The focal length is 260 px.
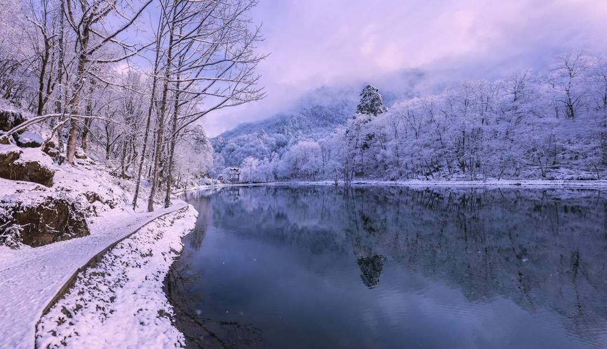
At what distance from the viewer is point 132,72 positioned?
88.7ft

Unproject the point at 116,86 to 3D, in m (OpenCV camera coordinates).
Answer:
(-6.23, -2.92, 8.79)

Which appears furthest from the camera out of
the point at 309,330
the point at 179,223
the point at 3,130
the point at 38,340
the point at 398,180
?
the point at 398,180

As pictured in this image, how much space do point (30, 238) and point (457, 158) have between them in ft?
218

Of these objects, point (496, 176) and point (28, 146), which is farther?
point (496, 176)

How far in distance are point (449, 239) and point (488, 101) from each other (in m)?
52.3

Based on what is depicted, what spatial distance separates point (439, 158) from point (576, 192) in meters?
31.8

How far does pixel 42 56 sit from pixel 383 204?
1119 inches

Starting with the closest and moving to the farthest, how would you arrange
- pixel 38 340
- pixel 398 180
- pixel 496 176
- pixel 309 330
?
pixel 38 340 → pixel 309 330 → pixel 496 176 → pixel 398 180

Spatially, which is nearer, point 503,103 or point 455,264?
point 455,264

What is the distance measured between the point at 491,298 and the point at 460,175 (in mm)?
55161

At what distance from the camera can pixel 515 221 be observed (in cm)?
1742

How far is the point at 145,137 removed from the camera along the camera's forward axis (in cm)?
1889

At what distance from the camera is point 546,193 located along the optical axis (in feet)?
104

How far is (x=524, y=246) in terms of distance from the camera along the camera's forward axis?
12211 millimetres

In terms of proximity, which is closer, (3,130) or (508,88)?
(3,130)

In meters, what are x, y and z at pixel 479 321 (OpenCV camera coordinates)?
(4.45, 3.72, 6.68)

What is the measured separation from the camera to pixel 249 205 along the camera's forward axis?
3262 cm

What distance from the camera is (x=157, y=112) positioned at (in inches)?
750

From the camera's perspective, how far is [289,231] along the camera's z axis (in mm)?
17969

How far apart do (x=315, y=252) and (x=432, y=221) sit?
1011cm

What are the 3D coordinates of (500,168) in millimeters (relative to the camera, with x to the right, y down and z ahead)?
(37866, -1188, 50812)

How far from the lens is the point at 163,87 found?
1519cm
